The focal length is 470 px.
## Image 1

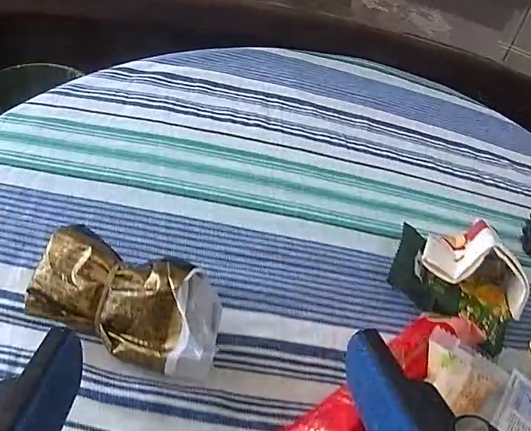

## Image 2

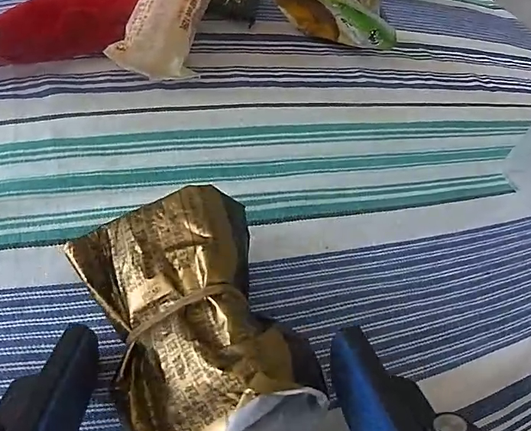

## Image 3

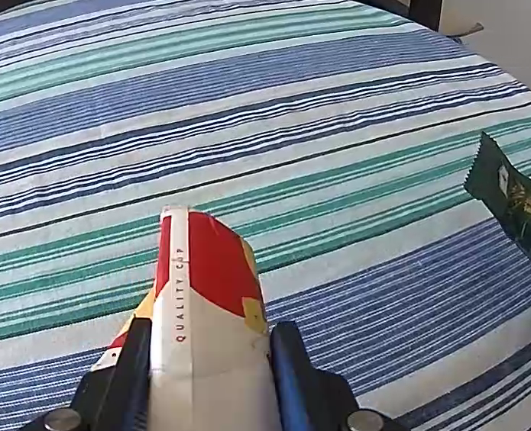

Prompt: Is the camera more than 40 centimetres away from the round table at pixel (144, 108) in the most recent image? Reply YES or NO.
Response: NO.

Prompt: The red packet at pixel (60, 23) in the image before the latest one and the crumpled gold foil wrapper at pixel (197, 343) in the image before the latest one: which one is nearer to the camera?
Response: The crumpled gold foil wrapper.

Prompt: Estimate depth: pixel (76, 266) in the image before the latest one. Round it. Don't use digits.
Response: Twelve centimetres.

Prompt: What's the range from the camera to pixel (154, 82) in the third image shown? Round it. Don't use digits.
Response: Thirty centimetres.

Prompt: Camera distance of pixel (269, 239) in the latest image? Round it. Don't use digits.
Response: Twenty-one centimetres.

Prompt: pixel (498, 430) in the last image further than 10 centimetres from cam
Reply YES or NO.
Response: YES.

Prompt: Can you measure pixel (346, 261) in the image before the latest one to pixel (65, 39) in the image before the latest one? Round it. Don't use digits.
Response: Fifteen centimetres.

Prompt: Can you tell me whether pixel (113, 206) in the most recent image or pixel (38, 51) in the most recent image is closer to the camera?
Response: Pixel (113, 206) in the most recent image.

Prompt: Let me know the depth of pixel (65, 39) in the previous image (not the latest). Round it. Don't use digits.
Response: Eighteen centimetres.

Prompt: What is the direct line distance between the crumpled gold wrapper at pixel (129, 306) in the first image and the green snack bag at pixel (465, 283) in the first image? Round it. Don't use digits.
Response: Eighteen centimetres.

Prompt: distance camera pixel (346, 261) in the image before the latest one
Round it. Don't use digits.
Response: Sixteen centimetres.

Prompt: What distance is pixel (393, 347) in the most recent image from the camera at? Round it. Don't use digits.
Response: Eighteen centimetres.

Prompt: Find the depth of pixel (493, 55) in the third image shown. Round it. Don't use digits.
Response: One hundred thirty-seven centimetres.

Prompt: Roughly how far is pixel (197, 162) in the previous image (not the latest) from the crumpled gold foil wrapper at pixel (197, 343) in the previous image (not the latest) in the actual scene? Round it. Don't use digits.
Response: Nine centimetres.

